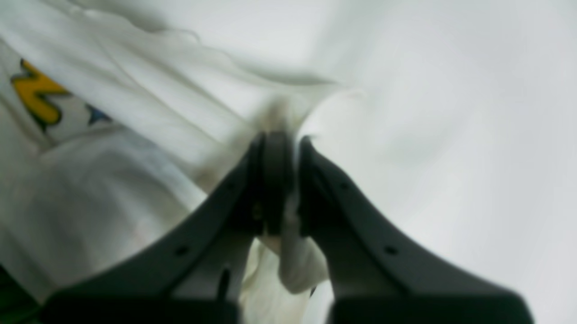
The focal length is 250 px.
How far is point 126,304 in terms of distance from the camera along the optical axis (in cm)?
3.8

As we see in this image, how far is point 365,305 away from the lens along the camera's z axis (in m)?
0.039

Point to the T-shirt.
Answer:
[135, 134]

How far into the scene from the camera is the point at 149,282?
48 mm

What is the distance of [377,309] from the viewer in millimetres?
38
